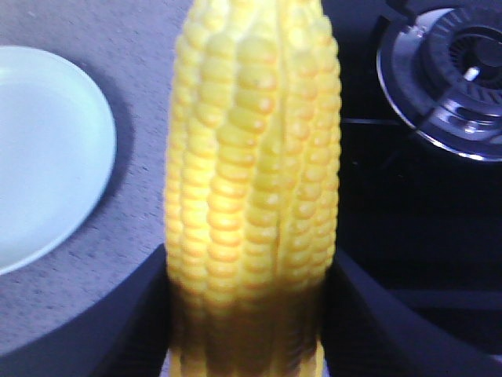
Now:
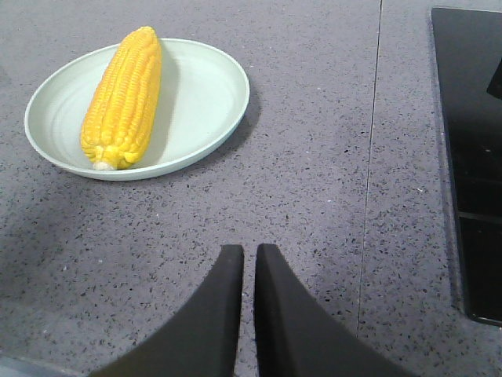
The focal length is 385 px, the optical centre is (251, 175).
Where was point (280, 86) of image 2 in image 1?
[150, 91]
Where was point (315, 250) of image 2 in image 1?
hidden
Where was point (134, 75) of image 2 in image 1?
out of view
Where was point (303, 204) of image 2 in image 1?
hidden
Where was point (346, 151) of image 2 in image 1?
hidden
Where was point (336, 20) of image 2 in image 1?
out of view
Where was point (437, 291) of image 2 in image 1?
hidden
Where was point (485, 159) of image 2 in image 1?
[353, 170]
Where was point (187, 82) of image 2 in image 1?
[39, 107]
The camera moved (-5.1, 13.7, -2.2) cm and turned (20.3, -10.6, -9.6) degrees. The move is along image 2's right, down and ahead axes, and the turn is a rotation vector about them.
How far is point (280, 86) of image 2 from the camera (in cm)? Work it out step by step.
Same point in image 1: (150, 91)
Lens distortion: small
Corrected for the turn = (150, 91) rotated by (-20.3, 10.6, 9.6) degrees = (228, 220)
Disparity in y = 220 − 86 = 134 px
Pixels from centre = 220 − 175 = 45 px
Depth = (focal length × move down − pixels from centre × move ahead) ÷ disparity = (385 × 13.7 − 45 × (-2.2)) ÷ 134 = (5274.5 − (-99)) ÷ 134 = 5373.5 ÷ 134 = 40.1 cm
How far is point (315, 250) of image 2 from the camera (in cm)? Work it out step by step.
Same point in image 1: hidden, so can't triangulate
Depth by eye ≈ 26.0 cm
